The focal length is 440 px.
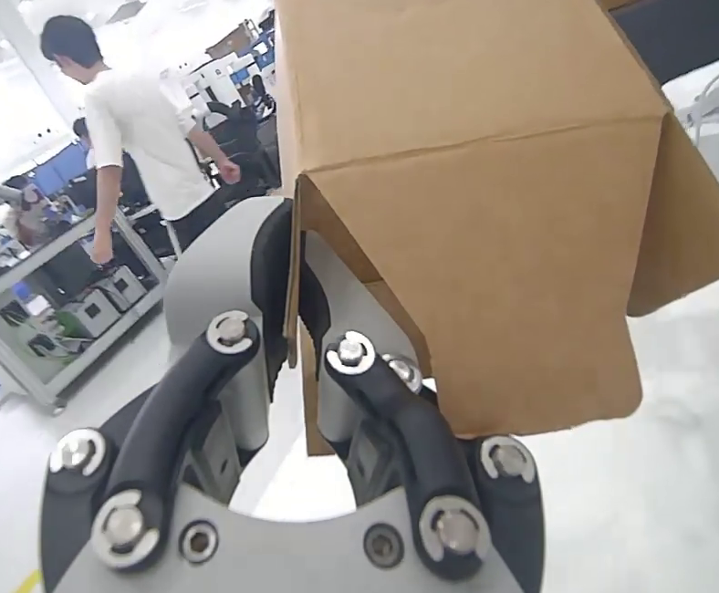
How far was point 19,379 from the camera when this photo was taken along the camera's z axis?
2417mm

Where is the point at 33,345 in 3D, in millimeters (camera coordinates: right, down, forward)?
(-2060, 337, 2518)

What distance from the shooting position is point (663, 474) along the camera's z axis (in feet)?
1.47

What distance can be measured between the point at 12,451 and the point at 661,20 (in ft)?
11.47

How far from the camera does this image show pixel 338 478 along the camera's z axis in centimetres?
59.8

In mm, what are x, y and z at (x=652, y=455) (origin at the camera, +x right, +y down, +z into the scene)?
(278, 151, 466)

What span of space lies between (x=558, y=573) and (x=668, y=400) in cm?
21.0

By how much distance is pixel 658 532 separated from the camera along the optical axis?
41.6cm

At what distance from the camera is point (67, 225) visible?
2.81m

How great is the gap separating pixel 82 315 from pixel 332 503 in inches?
109.66

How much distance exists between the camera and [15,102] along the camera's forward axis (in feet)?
22.76

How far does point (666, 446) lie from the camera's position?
468 millimetres

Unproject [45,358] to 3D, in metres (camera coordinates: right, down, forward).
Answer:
(-2.000, 0.425, 2.562)

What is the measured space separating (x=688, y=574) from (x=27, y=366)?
310.2cm

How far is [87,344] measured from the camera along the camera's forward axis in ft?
9.03

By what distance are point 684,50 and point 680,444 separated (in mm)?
840

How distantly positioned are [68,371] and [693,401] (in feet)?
10.15

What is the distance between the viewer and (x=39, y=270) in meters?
2.93
